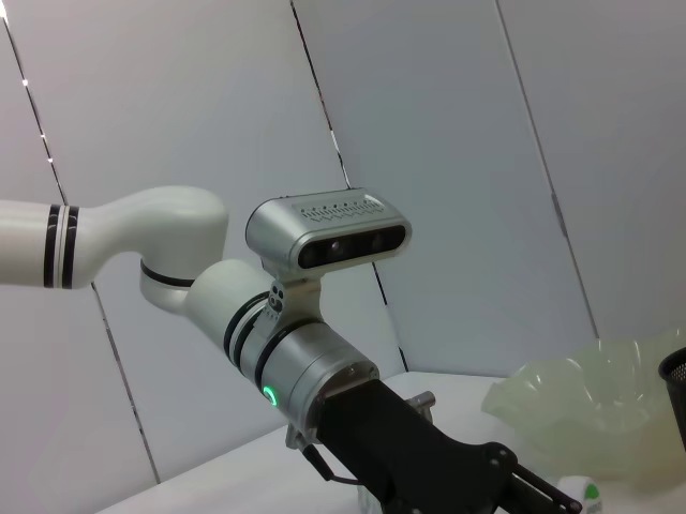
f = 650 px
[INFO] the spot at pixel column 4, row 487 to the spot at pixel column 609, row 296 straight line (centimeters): 72.7
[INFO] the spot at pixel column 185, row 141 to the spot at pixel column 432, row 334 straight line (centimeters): 44.7
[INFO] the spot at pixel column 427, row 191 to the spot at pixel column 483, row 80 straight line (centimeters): 18.2
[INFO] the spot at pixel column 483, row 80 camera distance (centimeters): 71.3
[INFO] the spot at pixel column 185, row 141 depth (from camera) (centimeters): 91.8
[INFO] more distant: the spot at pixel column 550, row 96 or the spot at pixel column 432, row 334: spot at pixel column 432, row 334
